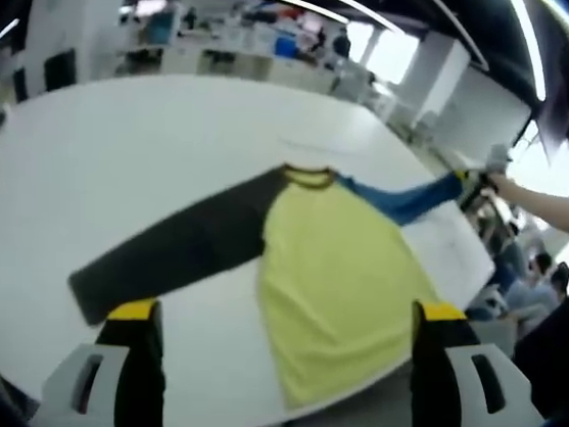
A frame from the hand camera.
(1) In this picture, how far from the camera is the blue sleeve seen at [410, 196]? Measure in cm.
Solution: I'd say 52.1cm.
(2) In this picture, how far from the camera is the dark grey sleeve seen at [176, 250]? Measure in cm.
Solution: I'd say 28.2cm.
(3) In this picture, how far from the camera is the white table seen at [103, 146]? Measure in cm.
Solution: I'd say 36.3cm.
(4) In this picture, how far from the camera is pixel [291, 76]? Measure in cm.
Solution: I'd say 208.1cm.
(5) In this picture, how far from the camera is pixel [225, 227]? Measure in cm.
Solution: I'd say 33.6cm.
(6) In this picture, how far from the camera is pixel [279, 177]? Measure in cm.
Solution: I'd say 45.5cm.
